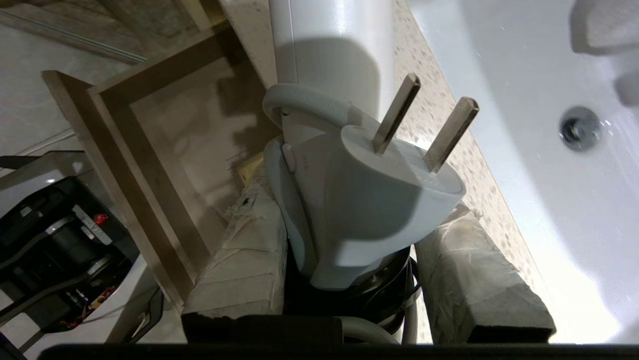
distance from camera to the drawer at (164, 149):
75.9 cm
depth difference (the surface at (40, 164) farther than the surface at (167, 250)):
14.2 cm
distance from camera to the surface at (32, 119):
88.6 cm
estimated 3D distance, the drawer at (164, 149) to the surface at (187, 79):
17.4 cm
